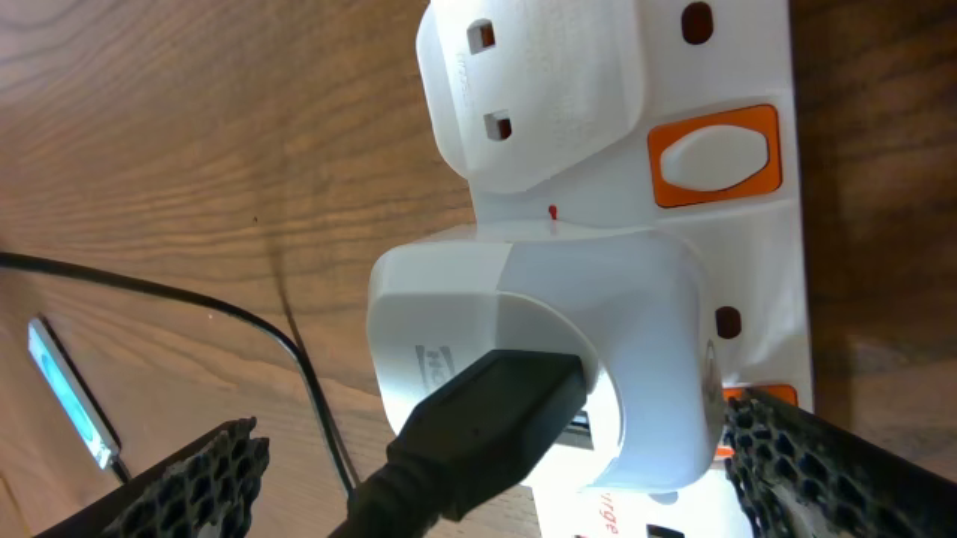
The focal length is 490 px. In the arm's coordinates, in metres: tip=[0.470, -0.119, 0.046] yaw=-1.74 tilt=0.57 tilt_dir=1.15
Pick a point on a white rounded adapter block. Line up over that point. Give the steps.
White rounded adapter block: pixel (530, 62)
Spot straight below the gripper: (579, 338)
Offset right in the image ≈ -0.003 m
Offset up in the image ≈ 0.072 m
Image right, in the arm's axes = (cos(yaw), sin(yaw)) = (cos(-1.74), sin(-1.74)) = (-0.168, -0.986)
Image up, in the arm's axes = (-sin(yaw), cos(yaw)) = (0.986, -0.168)
Move = offset right · image right + offset up · image up = -0.003 · (-0.168, -0.986) + 0.072 · (0.986, -0.168) = (0.071, -0.009) m
Goal = tip + move = (0.470, -0.119) + (0.071, -0.009) = (0.541, -0.128) m
Length of the move = √(0.071² + (-0.009)²) = 0.072 m
Already lined up (within 0.02 m)? 0.072 ≥ 0.02, so no
